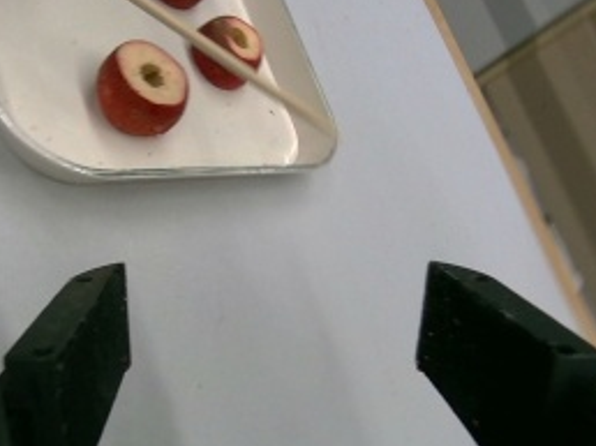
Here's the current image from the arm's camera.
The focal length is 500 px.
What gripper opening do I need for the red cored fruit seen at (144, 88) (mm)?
29 mm.
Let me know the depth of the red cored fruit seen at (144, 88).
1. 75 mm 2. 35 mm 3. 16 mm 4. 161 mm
4.
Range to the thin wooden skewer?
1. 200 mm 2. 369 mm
1.
